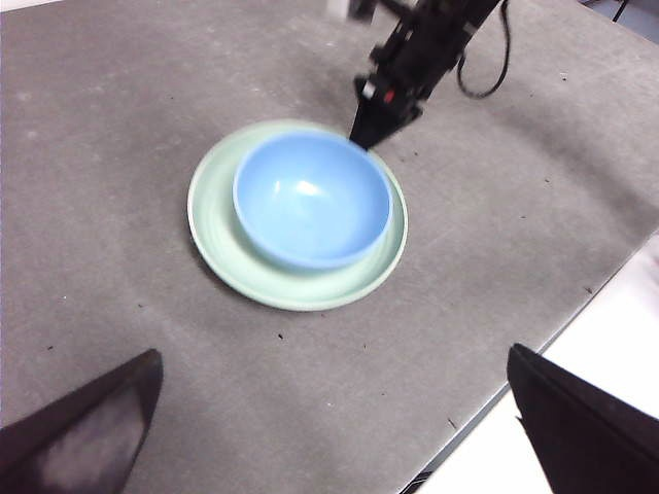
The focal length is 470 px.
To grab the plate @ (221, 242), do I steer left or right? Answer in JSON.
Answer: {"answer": "left"}
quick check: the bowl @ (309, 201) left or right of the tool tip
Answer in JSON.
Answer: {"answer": "left"}
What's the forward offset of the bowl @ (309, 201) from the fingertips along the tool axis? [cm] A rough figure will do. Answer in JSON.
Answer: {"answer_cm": 36}
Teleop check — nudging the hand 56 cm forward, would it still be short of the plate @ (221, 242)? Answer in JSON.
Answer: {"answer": false}
